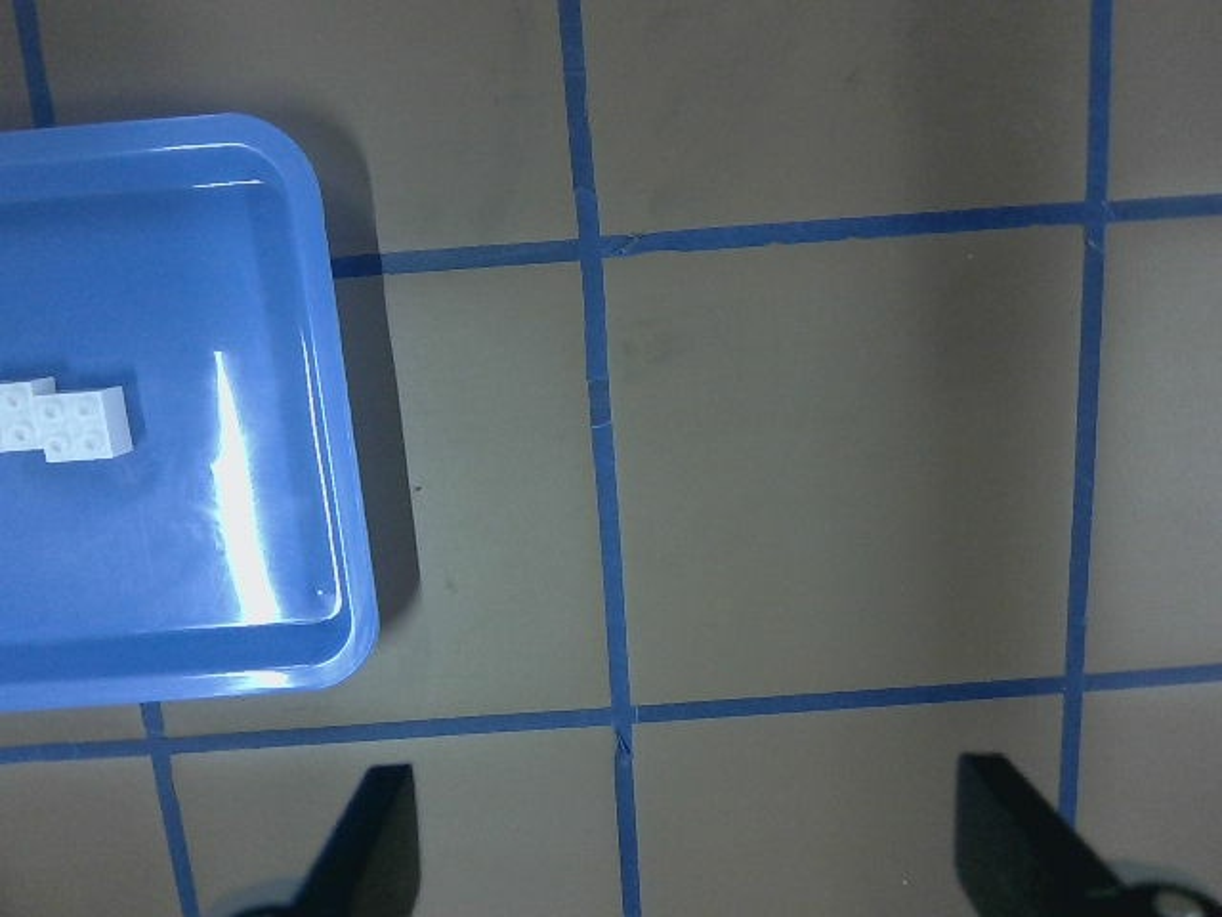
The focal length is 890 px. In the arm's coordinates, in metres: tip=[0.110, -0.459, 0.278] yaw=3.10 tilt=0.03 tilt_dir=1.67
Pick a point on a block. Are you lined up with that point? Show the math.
Block: at (20, 434)
Spot straight below the gripper: (637, 492)
Error right in the picture ≈ -0.288 m
Error up in the picture ≈ 0.040 m
Picture right, in the arm's axes = (cos(yaw), sin(yaw)) = (cos(3.10), sin(3.10)) = (-0.999, 0.042)
Picture up, in the arm's axes = (-sin(yaw), cos(yaw)) = (-0.042, -0.999)
Move = error right × picture right + error up × picture up = -0.288 × (-0.999, 0.042) + 0.040 × (-0.042, -0.999) = (0.286, -0.052) m
New position = tip + move = (0.110, -0.459) + (0.286, -0.052) = (0.396, -0.511) m
Distance to move = √(0.286² + (-0.052)²) = 0.291 m
Lined up (within 0.02 m)? 0.291 ≥ 0.02, so no
